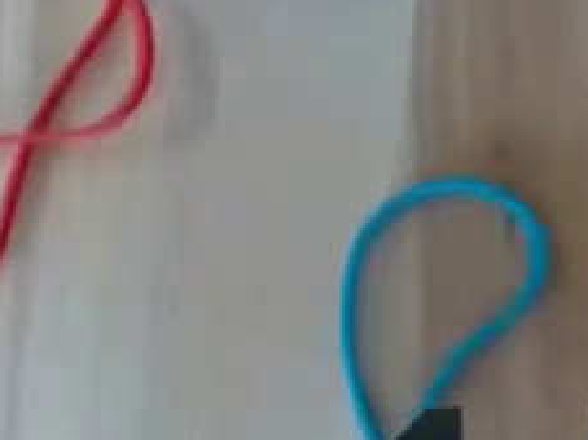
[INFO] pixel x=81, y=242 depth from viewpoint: 164 mm.
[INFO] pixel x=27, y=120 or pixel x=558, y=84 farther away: Pixel x=27, y=120.
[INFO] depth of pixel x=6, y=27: 170 mm.
